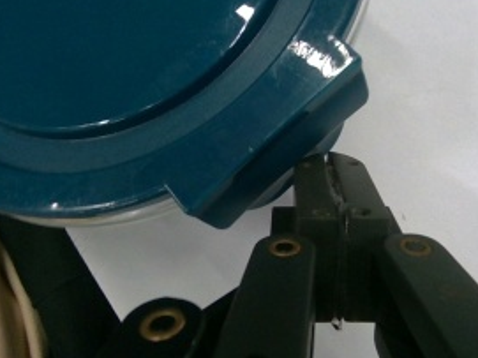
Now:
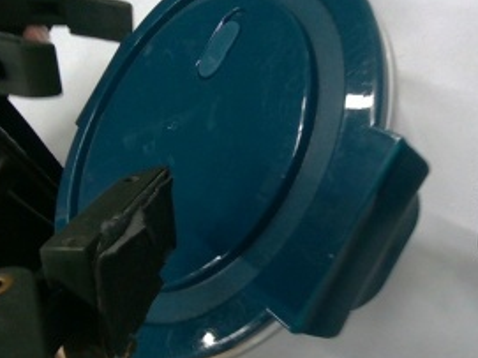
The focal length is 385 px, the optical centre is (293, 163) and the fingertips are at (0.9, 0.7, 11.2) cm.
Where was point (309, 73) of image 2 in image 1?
out of view
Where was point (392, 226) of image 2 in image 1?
[311, 144]
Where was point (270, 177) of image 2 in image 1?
[207, 50]
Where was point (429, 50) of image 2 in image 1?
out of view
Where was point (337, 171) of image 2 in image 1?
[282, 69]
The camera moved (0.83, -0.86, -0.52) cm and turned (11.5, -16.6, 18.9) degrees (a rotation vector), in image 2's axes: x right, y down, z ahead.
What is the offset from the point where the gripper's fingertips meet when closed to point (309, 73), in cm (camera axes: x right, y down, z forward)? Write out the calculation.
Match in image 1: out of view, so can't triangulate
Estimated depth: about 10.8 cm
Right of the camera = (x - centre x) * depth / focal length = (309 - 293) * 10.8 / 385 = 0.4 cm
Down from the camera = (y - centre y) * depth / focal length = (73 - 163) * 10.8 / 385 = -2.5 cm
From the fingertips = (right, down, depth) - fingertips = (0.4, -2.5, 10.8) - (0.9, 0.7, 11.2) = (-0.5, -3.2, -0.4) cm
Would closing now pinch that exact spot? no
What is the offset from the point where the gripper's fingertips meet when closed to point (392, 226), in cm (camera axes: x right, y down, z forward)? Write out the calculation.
Match in image 1: (311, 144)
Lens distortion: small
Without the rotation = (311, 144) rotated by (-11.5, 16.6, -18.9) degrees = (432, 198)
Shift in x = 432 - 392 = 40 px
Pixels from centre = 432 - 293 = 139 px
Depth = (focal length * move right - pixels from centre * move ahead) / shift = (385 * 0.83 - 139 * (-0.52)) / 40 = (319.55 - (-72.28)) / 40 = 391.83 / 40 = 9.8 cm
Right of the camera = (x - centre x) * depth / focal length = (392 - 293) * 9.8 / 385 = 2.5 cm
Down from the camera = (y - centre y) * depth / focal length = (226 - 163) * 9.8 / 385 = 1.6 cm
From the fingertips = (right, down, depth) - fingertips = (2.5, 1.6, 9.8) - (0.9, 0.7, 11.2) = (1.6, 0.9, -1.4) cm
Would closing now pinch that exact spot? yes
